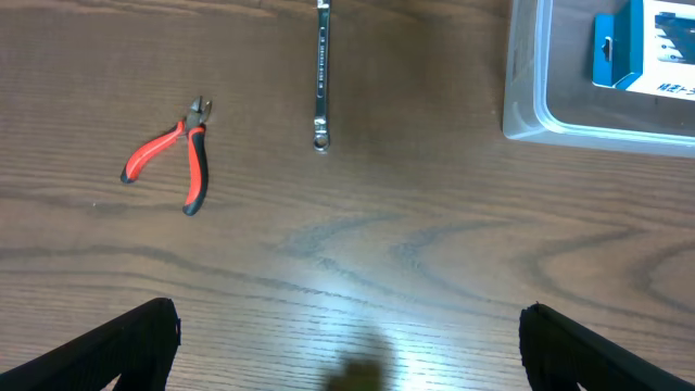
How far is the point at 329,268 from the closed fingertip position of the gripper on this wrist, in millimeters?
233

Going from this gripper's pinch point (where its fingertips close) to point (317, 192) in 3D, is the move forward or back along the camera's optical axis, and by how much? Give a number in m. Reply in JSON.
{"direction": "forward", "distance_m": 0.233}

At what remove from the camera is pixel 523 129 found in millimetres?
270

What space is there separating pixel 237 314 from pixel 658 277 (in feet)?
1.249

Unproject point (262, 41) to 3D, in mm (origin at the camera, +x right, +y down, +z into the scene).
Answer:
(-84, -147, 334)

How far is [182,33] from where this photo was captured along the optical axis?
1.113 ft

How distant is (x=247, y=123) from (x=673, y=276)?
40.8 centimetres

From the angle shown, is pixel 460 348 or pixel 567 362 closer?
pixel 567 362

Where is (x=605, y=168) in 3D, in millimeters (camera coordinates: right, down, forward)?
(228, -25, 313)

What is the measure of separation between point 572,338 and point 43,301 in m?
0.445

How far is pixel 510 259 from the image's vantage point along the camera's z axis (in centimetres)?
31.6

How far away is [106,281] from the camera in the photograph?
339mm

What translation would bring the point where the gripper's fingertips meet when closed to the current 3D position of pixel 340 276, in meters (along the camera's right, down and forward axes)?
(-0.008, 0.040, 0.230)

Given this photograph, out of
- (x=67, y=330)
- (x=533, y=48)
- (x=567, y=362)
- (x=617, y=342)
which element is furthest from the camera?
(x=67, y=330)

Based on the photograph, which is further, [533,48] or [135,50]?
[135,50]

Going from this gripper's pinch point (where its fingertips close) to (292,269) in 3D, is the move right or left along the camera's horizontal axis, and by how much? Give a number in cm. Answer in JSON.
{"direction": "left", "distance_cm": 5.3}

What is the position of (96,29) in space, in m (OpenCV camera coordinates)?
(-0.251, -0.165, 0.345)

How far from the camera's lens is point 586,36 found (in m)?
0.315

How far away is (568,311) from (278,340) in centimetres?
26.4

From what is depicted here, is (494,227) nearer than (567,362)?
No

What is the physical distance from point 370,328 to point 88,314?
0.898 feet

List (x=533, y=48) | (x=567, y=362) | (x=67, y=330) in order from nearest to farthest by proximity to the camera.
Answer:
(x=567, y=362) → (x=533, y=48) → (x=67, y=330)

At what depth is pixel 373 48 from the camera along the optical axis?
0.327 meters

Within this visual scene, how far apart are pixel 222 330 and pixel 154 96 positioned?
23.4 centimetres

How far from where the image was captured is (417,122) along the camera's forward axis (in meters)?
0.324

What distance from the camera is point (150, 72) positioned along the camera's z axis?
0.341m

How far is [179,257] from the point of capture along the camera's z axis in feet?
1.098
